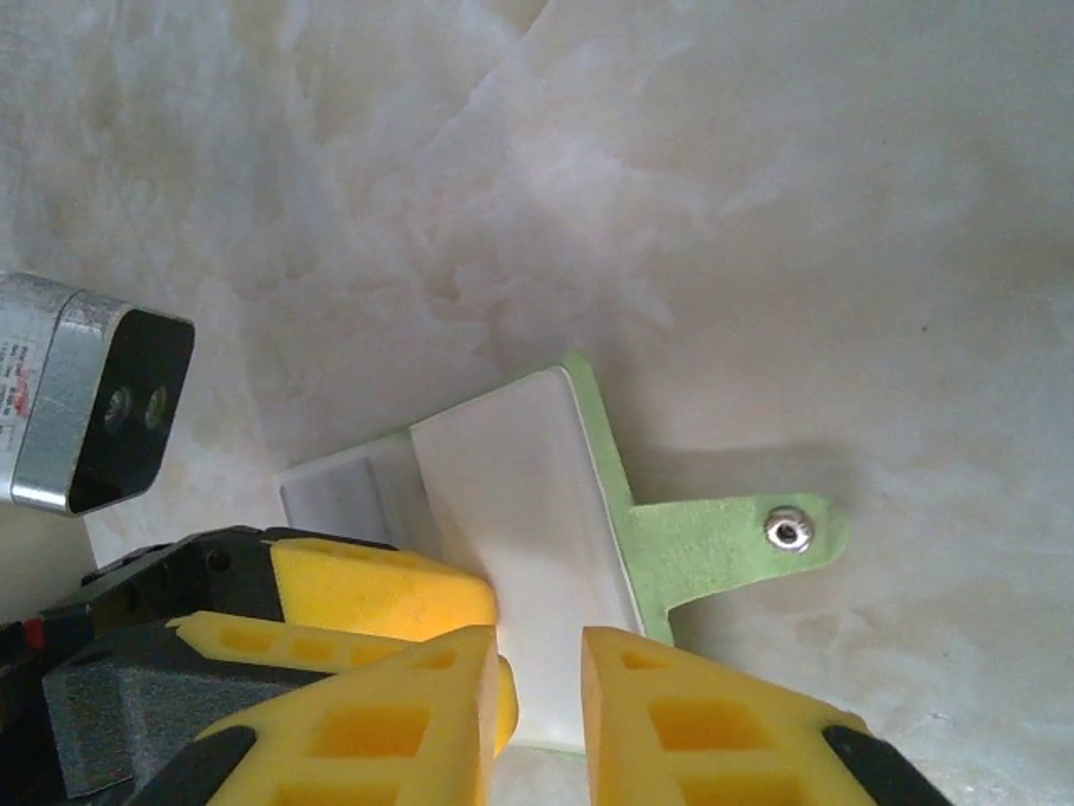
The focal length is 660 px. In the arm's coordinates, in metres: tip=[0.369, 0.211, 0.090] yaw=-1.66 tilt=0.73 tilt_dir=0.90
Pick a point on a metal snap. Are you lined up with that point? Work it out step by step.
Metal snap: at (786, 531)
Spot straight below the gripper: (722, 547)
Error right in the image ≈ 0.013 m
Error up in the image ≈ 0.004 m
Image right, in the arm's axes = (cos(yaw), sin(yaw)) = (cos(-1.66), sin(-1.66)) = (-0.089, -0.996)
Image up, in the arm's axes = (-sin(yaw), cos(yaw)) = (0.996, -0.089)
Move = error right * image right + error up * image up = 0.013 * (-0.089, -0.996) + 0.004 * (0.996, -0.089) = (0.003, -0.013) m
Goal = tip + move = (0.369, 0.211) + (0.003, -0.013) = (0.372, 0.198) m
Distance to move = sqrt(0.003^2 + (-0.013)^2) = 0.013 m
Lined up (within 0.02 m)? 0.013 < 0.02, so yes
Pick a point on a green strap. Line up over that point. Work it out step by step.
Green strap: at (739, 538)
Spot straight below the gripper: (722, 547)
Error right in the image ≈ 0.004 m
Error up in the image ≈ 0.002 m
Image right, in the arm's axes = (cos(yaw), sin(yaw)) = (cos(-1.66), sin(-1.66)) = (-0.089, -0.996)
Image up, in the arm's axes = (-sin(yaw), cos(yaw)) = (0.996, -0.089)
Move = error right * image right + error up * image up = 0.004 * (-0.089, -0.996) + 0.002 * (0.996, -0.089) = (0.002, -0.004) m
Goal = tip + move = (0.369, 0.211) + (0.002, -0.004) = (0.371, 0.207) m
Distance to move = sqrt(0.002^2 + (-0.004)^2) = 0.004 m
Lined up before moving (within 0.02 m)? 0.004 < 0.02, so yes
